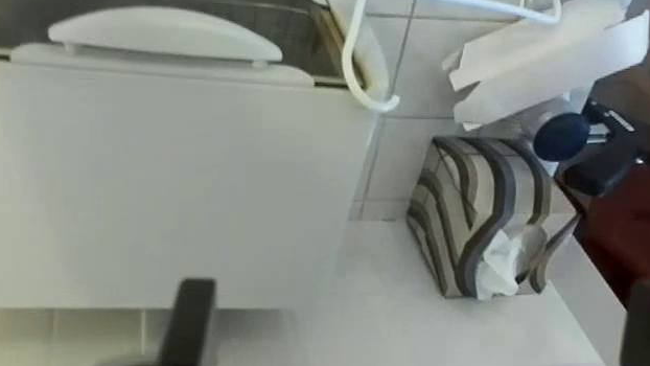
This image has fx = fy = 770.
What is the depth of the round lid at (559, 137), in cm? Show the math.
True size ≈ 5.5 cm
Edge pixels: (534, 137), (588, 137)
Apparent size = 588 − 534 = 54 px
Depth = focal length × true size / apparent size = 770 × 5.5 / 54 = 78.4 cm
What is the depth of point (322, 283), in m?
0.64
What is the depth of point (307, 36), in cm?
57.7
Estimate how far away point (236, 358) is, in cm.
70.2
